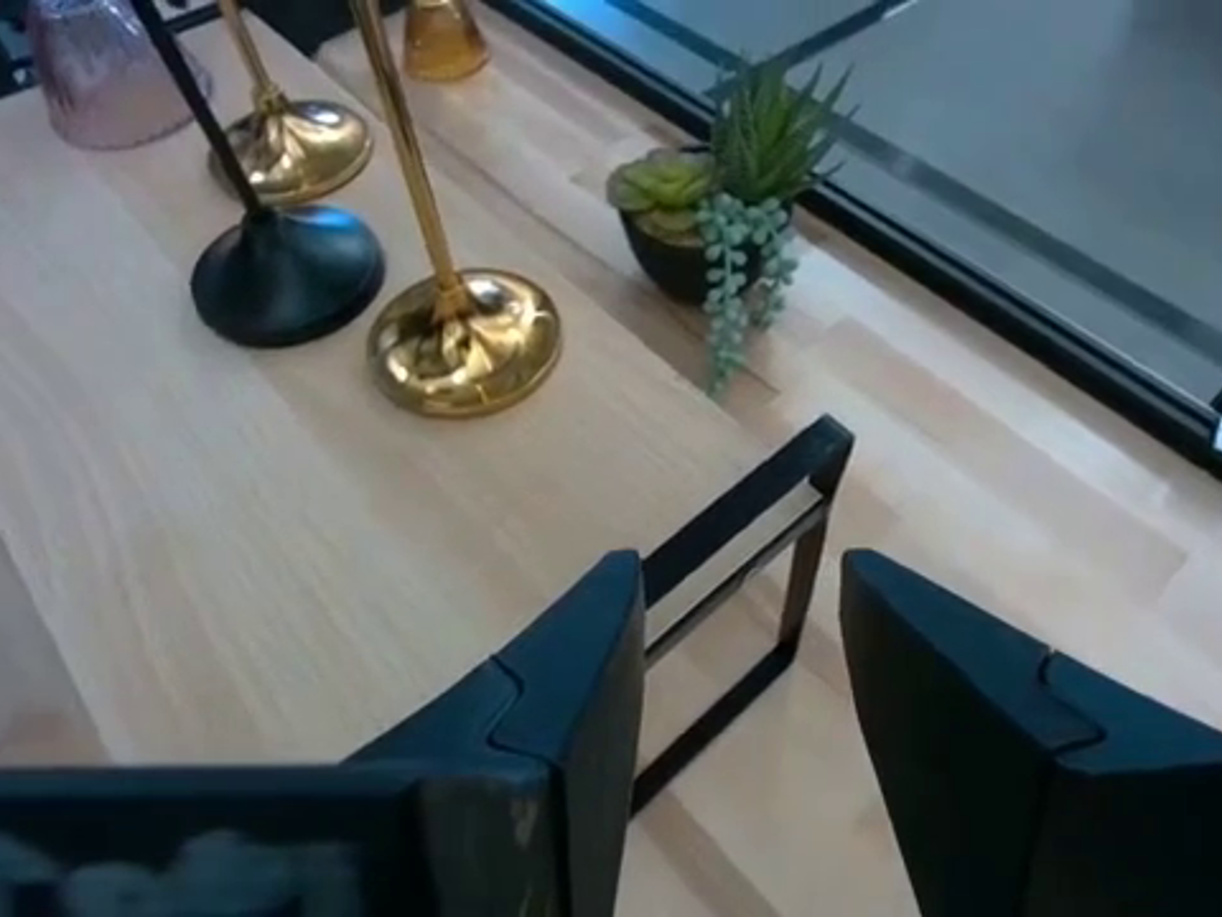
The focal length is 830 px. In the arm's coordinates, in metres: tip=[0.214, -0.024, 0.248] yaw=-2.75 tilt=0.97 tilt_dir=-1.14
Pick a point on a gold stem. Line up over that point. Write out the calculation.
Gold stem: pixel (426, 205)
Going straight down, the gripper lands at: (747, 883)
Offset right in the image ≈ -0.092 m
Offset up in the image ≈ 0.159 m
Image right, in the arm's axes = (cos(yaw), sin(yaw)) = (cos(-2.75), sin(-2.75)) = (-0.924, -0.382)
Image up, in the arm's axes = (-sin(yaw), cos(yaw)) = (0.382, -0.924)
Move = offset right × image right + offset up × image up = -0.092 × (-0.924, -0.382) + 0.159 × (0.382, -0.924) = (0.146, -0.112) m
Target = tip + move = (0.214, -0.024) + (0.146, -0.112) = (0.360, -0.136) m
Length of the move = √(0.146² + (-0.112)²) = 0.184 m
Already lined up (within 0.02 m)? 0.184 ≥ 0.02, so no
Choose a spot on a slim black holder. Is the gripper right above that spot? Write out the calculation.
Slim black holder: pixel (291, 268)
Going straight down, the gripper lands at: (747, 883)
Offset right in the image ≈ -0.155 m
Offset up in the image ≈ 0.173 m
Image right, in the arm's axes = (cos(yaw), sin(yaw)) = (cos(-2.75), sin(-2.75)) = (-0.924, -0.382)
Image up, in the arm's axes = (-sin(yaw), cos(yaw)) = (0.382, -0.924)
Move = offset right × image right + offset up × image up = -0.155 × (-0.924, -0.382) + 0.173 × (0.382, -0.924) = (0.209, -0.101) m
Target = tip + move = (0.214, -0.024) + (0.209, -0.101) = (0.423, -0.125) m
Length of the move = √(0.209² + (-0.101)²) = 0.232 m
Lined up (within 0.02 m)? 0.232 ≥ 0.02, so no
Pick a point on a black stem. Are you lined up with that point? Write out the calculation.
Black stem: pixel (258, 212)
Going straight down, the gripper lands at: (747, 883)
Offset right in the image ≈ -0.166 m
Offset up in the image ≈ 0.188 m
Image right, in the arm's axes = (cos(yaw), sin(yaw)) = (cos(-2.75), sin(-2.75)) = (-0.924, -0.382)
Image up, in the arm's axes = (-sin(yaw), cos(yaw)) = (0.382, -0.924)
Move = offset right × image right + offset up × image up = -0.166 × (-0.924, -0.382) + 0.188 × (0.382, -0.924) = (0.225, -0.110) m
Target = tip + move = (0.214, -0.024) + (0.225, -0.110) = (0.439, -0.134) m
Length of the move = √(0.225² + (-0.110)²) = 0.250 m
Lined up (within 0.02 m)? 0.250 ≥ 0.02, so no
